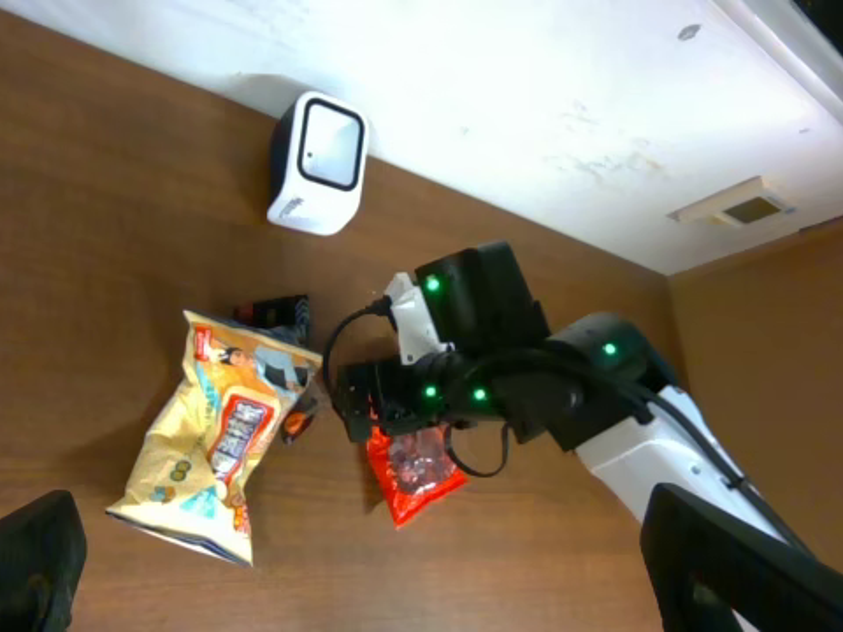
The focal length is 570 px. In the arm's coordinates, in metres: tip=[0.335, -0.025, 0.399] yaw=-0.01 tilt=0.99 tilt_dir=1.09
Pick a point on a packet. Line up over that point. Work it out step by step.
Packet: at (250, 371)
Spot straight below the gripper: (44, 538)
Error right in the image ~ 0.120 m
Error up in the image ~ 0.131 m
Image right, in the arm's axes = (cos(yaw), sin(yaw)) = (cos(-0.01), sin(-0.01)) = (1.000, -0.010)
Image up, in the arm's axes = (-sin(yaw), cos(yaw)) = (0.010, 1.000)
Move = error right * image right + error up * image up = 0.120 * (1.000, -0.010) + 0.131 * (0.010, 1.000) = (0.121, 0.130) m
New position = tip + move = (0.335, -0.025) + (0.121, 0.130) = (0.456, 0.105) m
Length of the move = sqrt(0.121**2 + 0.130**2) = 0.178 m
Lined up to begin with (within 0.02 m)? 0.178 >= 0.02, so no
